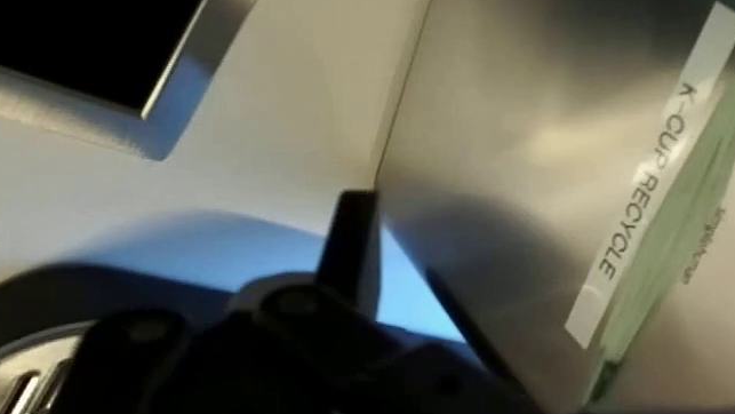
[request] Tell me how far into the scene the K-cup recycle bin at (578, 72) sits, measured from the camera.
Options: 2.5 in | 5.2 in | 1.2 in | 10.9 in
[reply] 10.9 in
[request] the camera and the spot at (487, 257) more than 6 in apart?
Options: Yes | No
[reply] Yes
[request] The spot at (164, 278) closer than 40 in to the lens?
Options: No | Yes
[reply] Yes
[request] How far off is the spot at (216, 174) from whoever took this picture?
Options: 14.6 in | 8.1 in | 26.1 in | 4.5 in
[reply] 14.6 in
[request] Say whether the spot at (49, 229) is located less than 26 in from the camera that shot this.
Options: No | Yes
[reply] Yes
